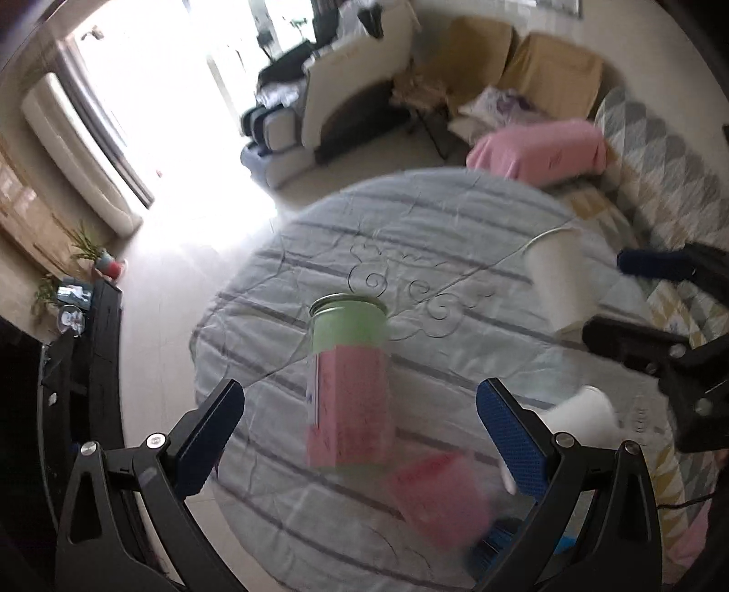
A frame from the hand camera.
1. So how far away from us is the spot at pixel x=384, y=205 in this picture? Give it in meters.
0.342 m
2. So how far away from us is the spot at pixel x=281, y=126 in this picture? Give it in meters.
1.287 m
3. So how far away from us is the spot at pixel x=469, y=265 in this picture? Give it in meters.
0.282 m
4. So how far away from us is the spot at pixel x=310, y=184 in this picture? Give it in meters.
1.540 m
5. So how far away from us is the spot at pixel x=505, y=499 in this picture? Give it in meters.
0.168 m
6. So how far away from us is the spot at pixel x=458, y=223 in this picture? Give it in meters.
0.310 m
